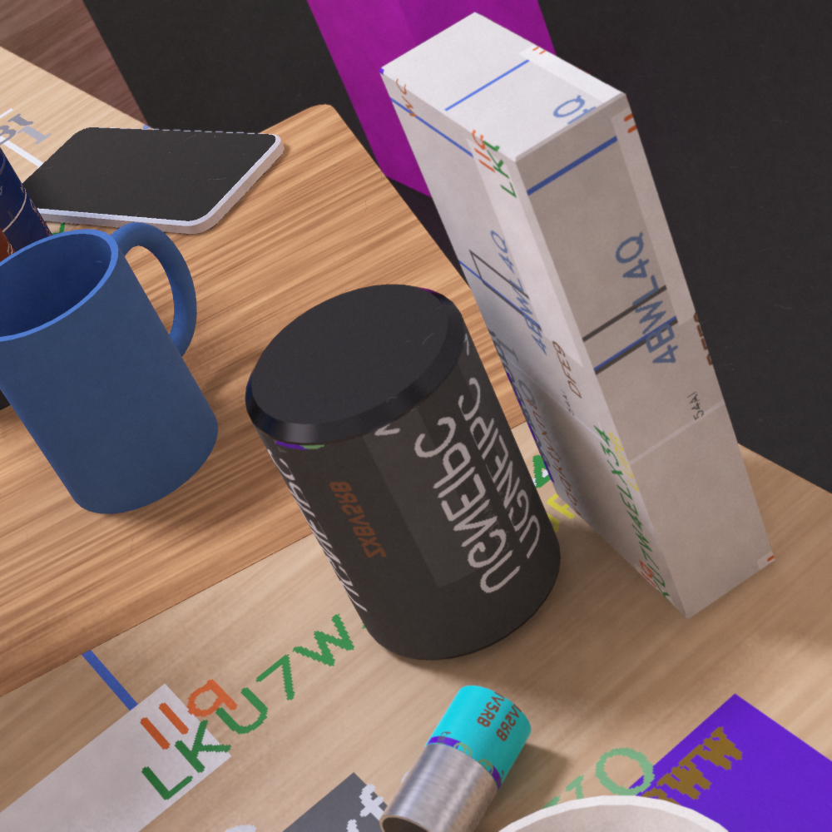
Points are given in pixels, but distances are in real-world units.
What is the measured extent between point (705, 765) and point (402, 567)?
0.368 ft

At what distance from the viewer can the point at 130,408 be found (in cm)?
67.2

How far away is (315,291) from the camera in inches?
30.46

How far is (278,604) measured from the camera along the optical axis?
624 millimetres

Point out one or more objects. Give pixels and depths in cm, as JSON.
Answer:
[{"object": "phone", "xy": [151, 177], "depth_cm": 89.8}, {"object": "mug", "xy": [103, 366], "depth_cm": 65.8}]

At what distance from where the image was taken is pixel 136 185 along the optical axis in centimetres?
89.7

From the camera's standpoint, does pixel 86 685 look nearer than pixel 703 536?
No

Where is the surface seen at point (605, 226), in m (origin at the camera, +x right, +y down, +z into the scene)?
(0.051, -0.051, 0.462)

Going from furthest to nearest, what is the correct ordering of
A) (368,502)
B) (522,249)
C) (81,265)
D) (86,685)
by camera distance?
1. (81,265)
2. (86,685)
3. (368,502)
4. (522,249)

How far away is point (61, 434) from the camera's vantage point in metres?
0.67

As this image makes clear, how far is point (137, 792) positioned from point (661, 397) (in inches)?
8.97

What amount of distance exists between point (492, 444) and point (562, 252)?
9.4 centimetres

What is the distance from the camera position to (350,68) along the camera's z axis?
253.3cm

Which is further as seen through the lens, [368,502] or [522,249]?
[368,502]

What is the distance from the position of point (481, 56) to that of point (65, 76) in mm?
2195

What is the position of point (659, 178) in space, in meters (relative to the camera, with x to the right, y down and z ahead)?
(0.347, -0.338, 2.419)

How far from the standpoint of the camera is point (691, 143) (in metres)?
2.46

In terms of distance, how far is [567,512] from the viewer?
60.7 cm
